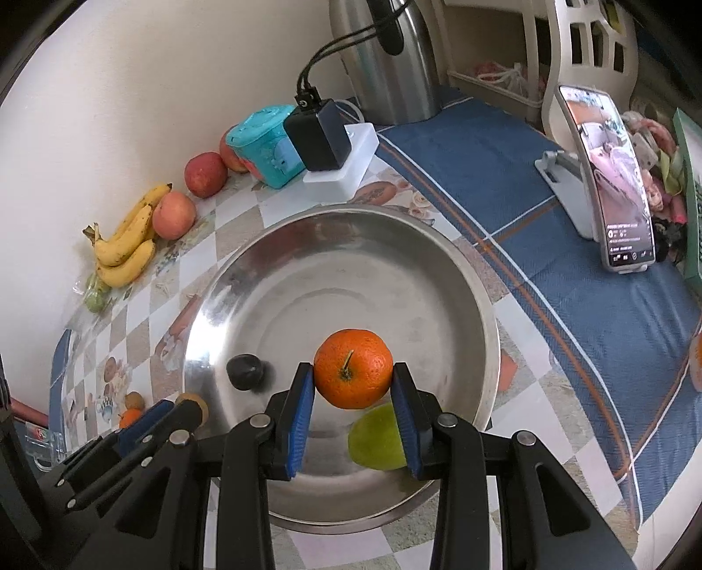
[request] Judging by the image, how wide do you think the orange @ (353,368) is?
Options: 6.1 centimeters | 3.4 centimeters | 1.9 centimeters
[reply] 3.4 centimeters
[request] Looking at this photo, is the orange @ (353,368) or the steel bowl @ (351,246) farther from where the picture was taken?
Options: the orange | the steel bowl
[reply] the steel bowl
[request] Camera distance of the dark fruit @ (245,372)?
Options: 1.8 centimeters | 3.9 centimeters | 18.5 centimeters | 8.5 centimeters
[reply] 18.5 centimeters
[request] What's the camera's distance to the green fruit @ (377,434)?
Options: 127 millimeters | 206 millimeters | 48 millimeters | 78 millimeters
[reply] 127 millimeters
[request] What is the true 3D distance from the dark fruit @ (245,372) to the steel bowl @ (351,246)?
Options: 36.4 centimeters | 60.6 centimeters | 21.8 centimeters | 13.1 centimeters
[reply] 13.1 centimeters
